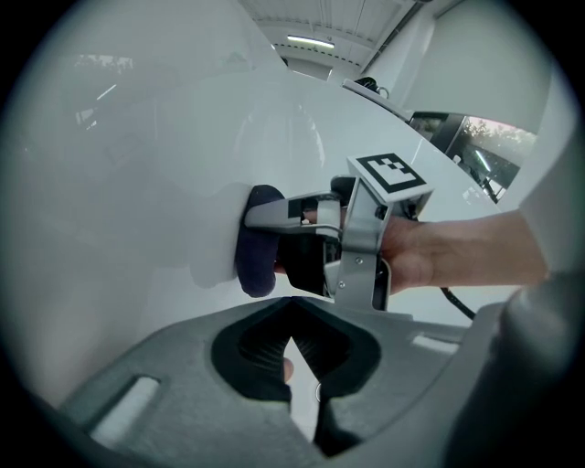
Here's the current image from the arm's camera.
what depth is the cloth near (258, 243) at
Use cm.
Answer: 15.1cm
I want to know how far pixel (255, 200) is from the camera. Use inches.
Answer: 6.9in
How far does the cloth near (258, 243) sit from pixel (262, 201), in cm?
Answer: 5.7cm
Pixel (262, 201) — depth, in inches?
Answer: 6.8in
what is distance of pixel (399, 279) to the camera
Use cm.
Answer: 9.8cm
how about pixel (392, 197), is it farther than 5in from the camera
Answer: No
